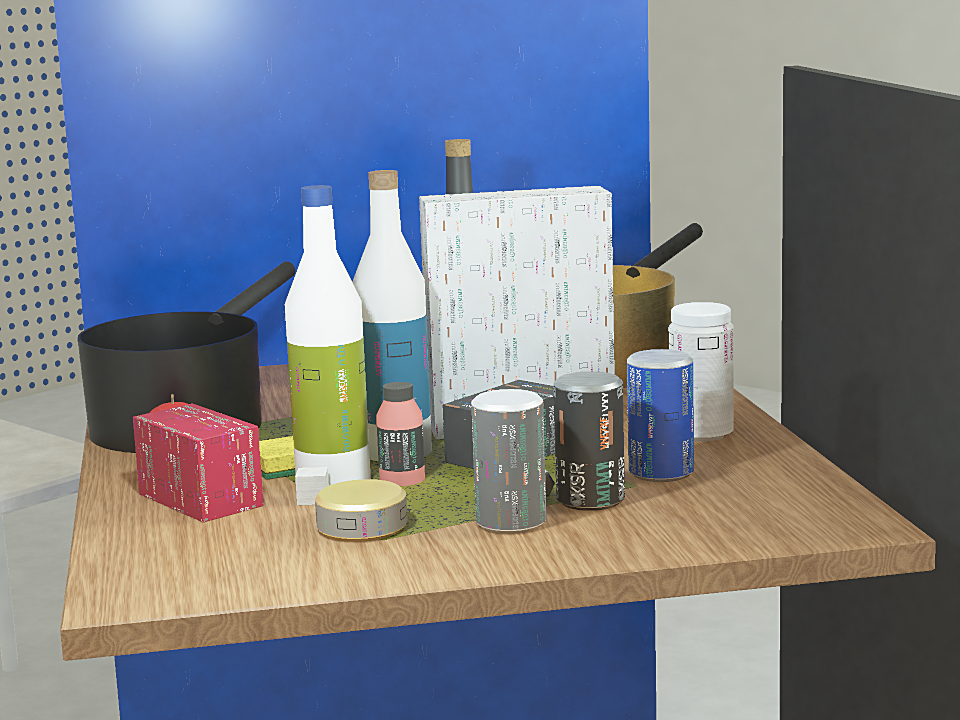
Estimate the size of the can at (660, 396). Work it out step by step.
True span ≈ 13.1 cm
Edges: (660, 349), (660, 481)
Apparent span = 481 - 349 = 132 px
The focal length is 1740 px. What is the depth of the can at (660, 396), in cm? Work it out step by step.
Distance from the camera = focal length · true span / apparent span = 1740 · 13.1 / 132 = 172.7 cm
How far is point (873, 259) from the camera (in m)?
2.059
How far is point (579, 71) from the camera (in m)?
2.348
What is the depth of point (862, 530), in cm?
157.1
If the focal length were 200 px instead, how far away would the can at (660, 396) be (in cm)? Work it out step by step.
Distance from the camera = focal length · true span / apparent span = 200 · 13.1 / 132 = 19.8 cm
